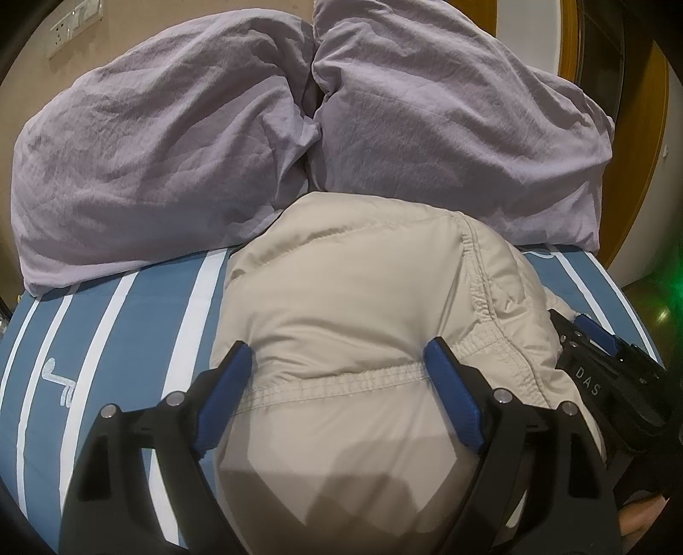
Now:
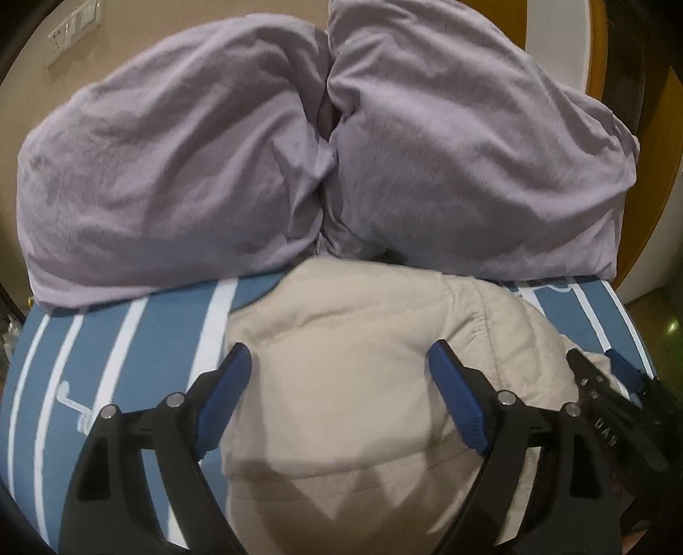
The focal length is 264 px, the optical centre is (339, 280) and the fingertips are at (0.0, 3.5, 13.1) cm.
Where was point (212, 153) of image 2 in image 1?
[207, 127]
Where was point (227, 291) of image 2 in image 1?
[216, 259]
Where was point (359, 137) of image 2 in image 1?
[341, 109]
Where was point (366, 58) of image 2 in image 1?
[346, 43]
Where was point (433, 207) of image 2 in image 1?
[411, 169]
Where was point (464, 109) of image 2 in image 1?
[435, 83]
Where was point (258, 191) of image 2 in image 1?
[248, 160]
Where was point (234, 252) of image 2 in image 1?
[223, 220]
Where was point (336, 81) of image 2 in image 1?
[320, 63]
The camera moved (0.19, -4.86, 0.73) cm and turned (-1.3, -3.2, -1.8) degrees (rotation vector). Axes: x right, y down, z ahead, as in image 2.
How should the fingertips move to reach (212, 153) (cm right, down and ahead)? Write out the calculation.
Match in image 1: (207, 127)
Lens distortion: too large to triangulate
Estimated depth ≈ 21.8 cm
Right of the camera ≈ -12.6 cm
Down from the camera ≈ -12.6 cm
Offset = (right, down, depth) - fingertips = (-12.6, -12.6, 21.8) - (0.0, 3.5, 13.1) = (-12.6, -16.1, 8.7) cm
Between the fingers? no
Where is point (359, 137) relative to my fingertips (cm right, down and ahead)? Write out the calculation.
Match in image 1: (341, 109)
Lens distortion: too large to triangulate
Estimated depth ≈ 21.7 cm
Right of the camera ≈ 1.9 cm
Down from the camera ≈ -13.2 cm
Offset = (right, down, depth) - fingertips = (1.9, -13.2, 21.7) - (0.0, 3.5, 13.1) = (1.9, -16.7, 8.6) cm
Between the fingers? no
